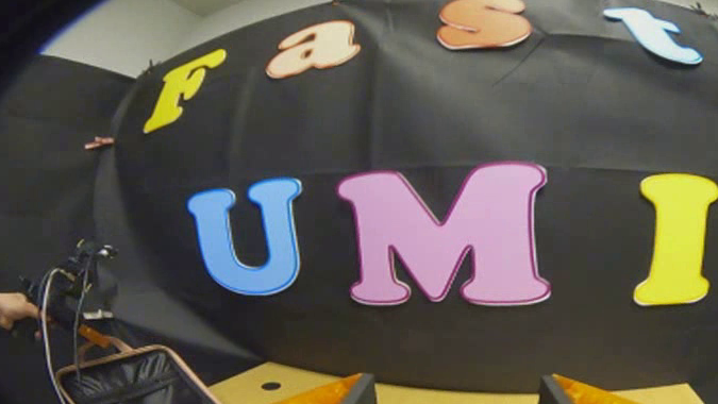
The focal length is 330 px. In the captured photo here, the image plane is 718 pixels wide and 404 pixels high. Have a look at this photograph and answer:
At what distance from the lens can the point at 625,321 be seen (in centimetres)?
39.5

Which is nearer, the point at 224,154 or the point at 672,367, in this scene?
the point at 672,367

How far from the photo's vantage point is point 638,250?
39.3 centimetres

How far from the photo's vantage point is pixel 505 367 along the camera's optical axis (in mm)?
506

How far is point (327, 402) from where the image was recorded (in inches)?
4.15

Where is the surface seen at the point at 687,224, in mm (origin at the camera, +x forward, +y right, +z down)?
(341, 568, 1)

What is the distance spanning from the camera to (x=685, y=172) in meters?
0.347

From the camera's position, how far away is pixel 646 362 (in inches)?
14.24

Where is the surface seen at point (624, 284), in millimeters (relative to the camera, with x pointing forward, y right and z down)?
(402, 459, 144)

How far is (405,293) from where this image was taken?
1.955 feet

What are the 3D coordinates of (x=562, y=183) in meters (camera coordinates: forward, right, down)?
(0.468, 0.335, -0.051)

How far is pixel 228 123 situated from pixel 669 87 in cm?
98.9

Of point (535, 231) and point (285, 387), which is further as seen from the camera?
point (285, 387)

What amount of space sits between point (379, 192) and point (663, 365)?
731 mm

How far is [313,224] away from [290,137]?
242 millimetres

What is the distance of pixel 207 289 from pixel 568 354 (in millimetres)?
895

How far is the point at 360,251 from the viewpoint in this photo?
25.10 inches

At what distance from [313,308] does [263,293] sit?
148mm

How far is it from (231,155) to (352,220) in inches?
15.12

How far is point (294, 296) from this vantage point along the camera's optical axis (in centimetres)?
72.4
